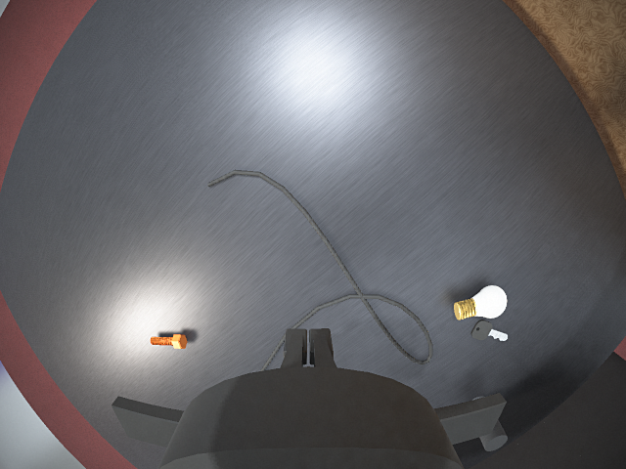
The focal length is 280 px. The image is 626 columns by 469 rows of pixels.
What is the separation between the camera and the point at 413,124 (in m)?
0.215

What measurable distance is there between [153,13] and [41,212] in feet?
1.062

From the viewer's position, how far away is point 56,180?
0.272 m

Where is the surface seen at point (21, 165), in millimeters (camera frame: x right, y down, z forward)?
(-489, -115, 281)

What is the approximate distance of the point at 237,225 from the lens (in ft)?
0.816

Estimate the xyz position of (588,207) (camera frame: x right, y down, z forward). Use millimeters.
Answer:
(297, -29, 201)

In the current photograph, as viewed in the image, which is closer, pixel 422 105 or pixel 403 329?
pixel 422 105

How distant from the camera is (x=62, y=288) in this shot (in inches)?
11.89

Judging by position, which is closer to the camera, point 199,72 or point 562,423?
point 199,72

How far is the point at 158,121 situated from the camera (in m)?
0.241

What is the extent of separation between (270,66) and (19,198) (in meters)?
0.478

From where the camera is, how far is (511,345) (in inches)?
9.33

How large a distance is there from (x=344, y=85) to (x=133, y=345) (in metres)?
0.383

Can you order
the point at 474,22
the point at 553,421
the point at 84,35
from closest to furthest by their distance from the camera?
the point at 474,22 → the point at 84,35 → the point at 553,421

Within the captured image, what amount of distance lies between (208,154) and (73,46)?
318 mm

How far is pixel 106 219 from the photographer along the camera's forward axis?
0.268m

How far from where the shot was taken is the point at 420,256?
0.768ft
